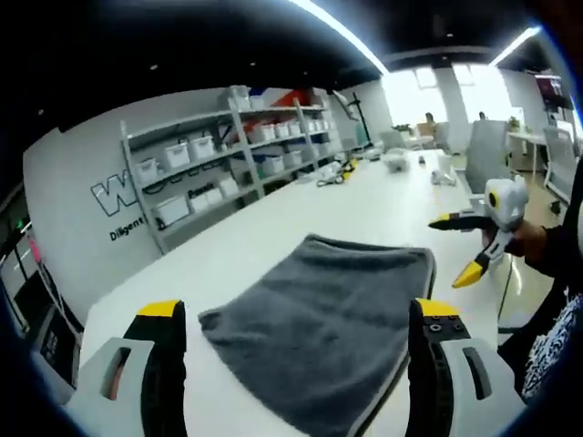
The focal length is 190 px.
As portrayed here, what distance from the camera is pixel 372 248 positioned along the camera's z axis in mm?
397

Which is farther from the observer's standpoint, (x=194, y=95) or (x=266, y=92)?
(x=266, y=92)

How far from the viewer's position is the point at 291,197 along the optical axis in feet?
3.62

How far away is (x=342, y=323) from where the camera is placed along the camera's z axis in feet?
0.82

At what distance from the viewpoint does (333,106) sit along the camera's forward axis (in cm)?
512.8

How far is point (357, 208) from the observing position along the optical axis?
656mm

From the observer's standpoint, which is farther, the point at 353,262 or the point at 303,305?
the point at 353,262

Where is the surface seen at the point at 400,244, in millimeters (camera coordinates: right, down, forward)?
(240, 63, 389)

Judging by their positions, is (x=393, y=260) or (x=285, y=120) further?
(x=285, y=120)

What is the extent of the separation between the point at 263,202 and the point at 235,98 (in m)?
2.12

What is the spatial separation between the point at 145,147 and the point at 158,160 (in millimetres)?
498

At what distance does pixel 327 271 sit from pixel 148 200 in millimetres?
2551

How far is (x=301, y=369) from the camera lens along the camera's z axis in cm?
19.4

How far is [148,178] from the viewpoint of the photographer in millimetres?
1631

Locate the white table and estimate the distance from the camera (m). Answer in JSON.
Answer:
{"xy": [273, 227], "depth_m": 0.737}

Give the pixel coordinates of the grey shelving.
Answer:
(232,155)

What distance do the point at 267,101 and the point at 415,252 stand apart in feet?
14.10

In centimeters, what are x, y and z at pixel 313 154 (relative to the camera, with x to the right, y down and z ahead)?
(37.7, -122.9, 364.8)

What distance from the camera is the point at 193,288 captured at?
1.555 feet
